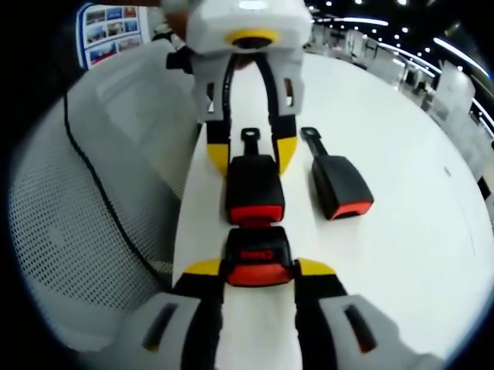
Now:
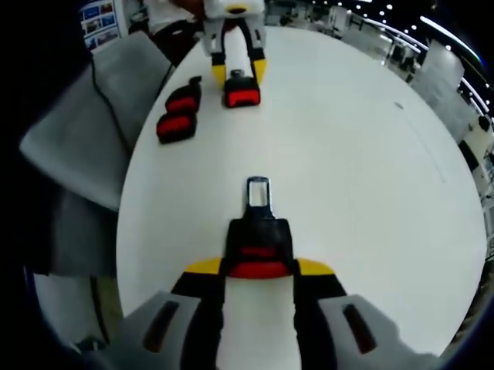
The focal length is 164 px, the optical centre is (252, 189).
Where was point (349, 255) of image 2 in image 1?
out of view
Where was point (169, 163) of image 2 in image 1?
[246, 316]
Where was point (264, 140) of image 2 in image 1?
[368, 277]
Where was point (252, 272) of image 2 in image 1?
moved
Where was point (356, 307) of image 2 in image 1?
on the gripper
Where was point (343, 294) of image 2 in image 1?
on the gripper
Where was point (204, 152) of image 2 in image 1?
hidden
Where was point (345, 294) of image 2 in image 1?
on the gripper
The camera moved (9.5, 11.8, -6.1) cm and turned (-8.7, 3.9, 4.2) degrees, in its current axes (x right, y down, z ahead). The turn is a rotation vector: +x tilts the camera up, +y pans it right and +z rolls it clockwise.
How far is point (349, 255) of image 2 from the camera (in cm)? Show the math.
In image 1: out of view, so can't triangulate
Estimated depth ≈ 12.9 cm
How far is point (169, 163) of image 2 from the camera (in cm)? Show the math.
In image 1: (246, 316)
Lens distortion: too large to triangulate
Estimated depth ≈ 17.7 cm
